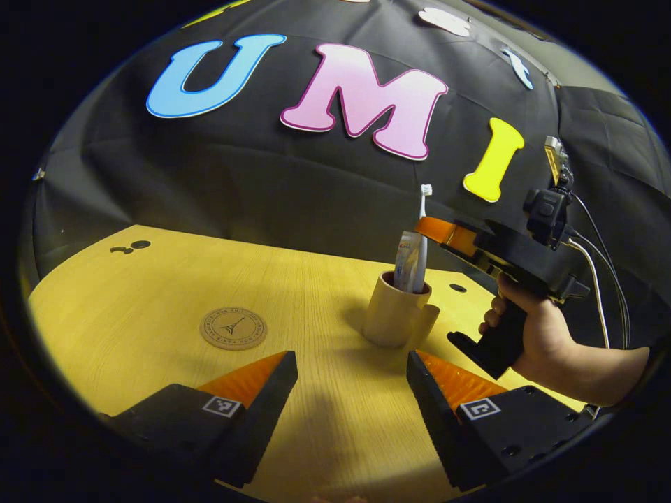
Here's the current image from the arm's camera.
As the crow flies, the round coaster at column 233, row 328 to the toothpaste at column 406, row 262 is twenty-three centimetres.
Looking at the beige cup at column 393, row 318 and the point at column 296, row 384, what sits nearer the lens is the point at column 296, row 384.
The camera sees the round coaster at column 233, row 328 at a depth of twenty-five centimetres.
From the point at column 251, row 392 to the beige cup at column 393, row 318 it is twenty-one centimetres.
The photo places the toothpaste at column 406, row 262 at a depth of twenty-five centimetres.
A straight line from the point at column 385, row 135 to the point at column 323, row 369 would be fifty-two centimetres long.
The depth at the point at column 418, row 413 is sixteen centimetres.
